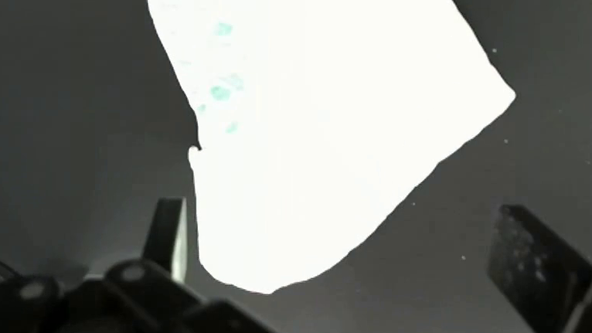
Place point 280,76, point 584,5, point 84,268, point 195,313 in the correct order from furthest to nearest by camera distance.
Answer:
point 84,268 → point 280,76 → point 584,5 → point 195,313

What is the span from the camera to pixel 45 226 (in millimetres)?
460

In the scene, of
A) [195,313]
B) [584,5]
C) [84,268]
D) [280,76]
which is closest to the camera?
[195,313]

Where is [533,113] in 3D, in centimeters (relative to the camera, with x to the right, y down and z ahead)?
(14.1, -3.2, 35.6)

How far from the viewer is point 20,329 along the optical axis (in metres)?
0.092

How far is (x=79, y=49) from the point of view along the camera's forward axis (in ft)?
1.220

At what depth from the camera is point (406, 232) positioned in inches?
16.24

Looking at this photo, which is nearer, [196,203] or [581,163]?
[581,163]

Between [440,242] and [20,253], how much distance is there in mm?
351

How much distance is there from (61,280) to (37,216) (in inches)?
2.71

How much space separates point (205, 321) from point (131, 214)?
0.367 meters

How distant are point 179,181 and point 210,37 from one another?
116 mm

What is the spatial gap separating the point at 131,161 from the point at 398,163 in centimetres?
19.2

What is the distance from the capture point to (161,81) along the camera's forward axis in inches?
14.83

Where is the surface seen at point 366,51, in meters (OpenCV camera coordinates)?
(0.042, -0.070, 0.348)

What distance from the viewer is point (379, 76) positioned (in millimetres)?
356

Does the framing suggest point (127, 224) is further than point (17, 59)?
Yes

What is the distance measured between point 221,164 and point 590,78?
0.765ft

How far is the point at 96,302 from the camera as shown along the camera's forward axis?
109mm

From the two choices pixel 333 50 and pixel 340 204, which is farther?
pixel 340 204

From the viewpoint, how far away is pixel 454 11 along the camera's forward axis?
0.330 metres

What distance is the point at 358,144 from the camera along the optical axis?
0.381 meters

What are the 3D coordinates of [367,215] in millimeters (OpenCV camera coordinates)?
(49, 34, 409)
